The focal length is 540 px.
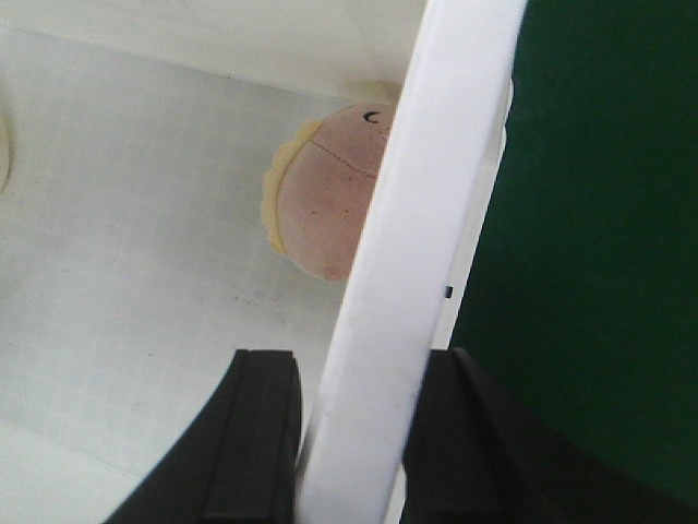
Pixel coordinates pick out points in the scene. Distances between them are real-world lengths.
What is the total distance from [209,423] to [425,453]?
0.034m

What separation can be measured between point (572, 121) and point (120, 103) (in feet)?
0.944

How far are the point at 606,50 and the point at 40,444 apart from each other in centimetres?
43.2

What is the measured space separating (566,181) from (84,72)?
1.050 feet

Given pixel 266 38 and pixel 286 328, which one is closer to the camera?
pixel 266 38

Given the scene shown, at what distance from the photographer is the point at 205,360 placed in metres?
0.340

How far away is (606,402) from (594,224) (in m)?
0.104

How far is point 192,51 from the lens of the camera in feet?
1.043

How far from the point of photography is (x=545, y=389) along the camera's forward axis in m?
0.322

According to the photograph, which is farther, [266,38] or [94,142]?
[94,142]

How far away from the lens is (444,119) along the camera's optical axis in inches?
3.61

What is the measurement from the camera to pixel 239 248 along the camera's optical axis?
0.342 m

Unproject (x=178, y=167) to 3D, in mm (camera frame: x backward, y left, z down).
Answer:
(-347, 110, -51)

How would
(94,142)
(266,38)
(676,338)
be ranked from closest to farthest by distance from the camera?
1. (266,38)
2. (676,338)
3. (94,142)

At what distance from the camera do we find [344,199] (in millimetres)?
264

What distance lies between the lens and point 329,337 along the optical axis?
0.330 metres

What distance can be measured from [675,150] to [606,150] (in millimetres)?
36

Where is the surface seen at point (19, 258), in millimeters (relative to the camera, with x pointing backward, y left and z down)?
(-366, 222, 8)

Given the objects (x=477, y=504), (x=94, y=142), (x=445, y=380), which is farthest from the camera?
(x=94, y=142)

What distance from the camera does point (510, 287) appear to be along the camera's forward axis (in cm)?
33.2

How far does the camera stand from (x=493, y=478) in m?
0.079

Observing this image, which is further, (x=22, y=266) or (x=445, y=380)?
(x=22, y=266)

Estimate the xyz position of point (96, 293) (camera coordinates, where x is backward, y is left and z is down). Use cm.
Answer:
(-34.5, 16.1, 3.0)
